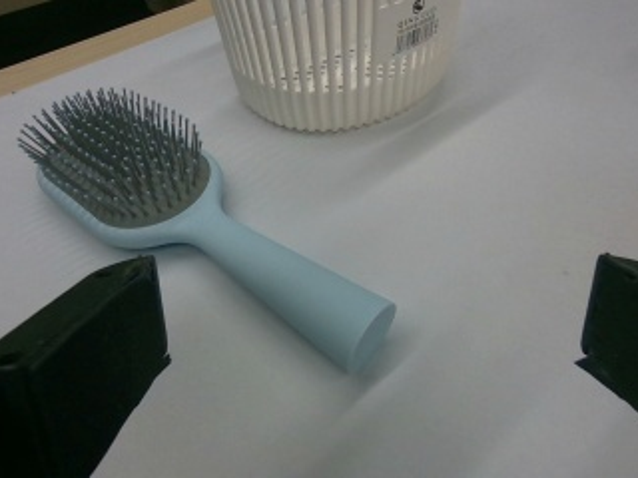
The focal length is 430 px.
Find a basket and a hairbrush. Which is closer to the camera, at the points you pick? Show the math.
Basket: at (335, 60), depth: about 22.7 cm
Hairbrush: at (216, 234), depth: about 20.3 cm
Depths: 20.3 < 22.7
Closer to the camera: hairbrush
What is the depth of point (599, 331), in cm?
7.8
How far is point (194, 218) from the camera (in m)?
0.210
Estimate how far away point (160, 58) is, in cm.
34.5
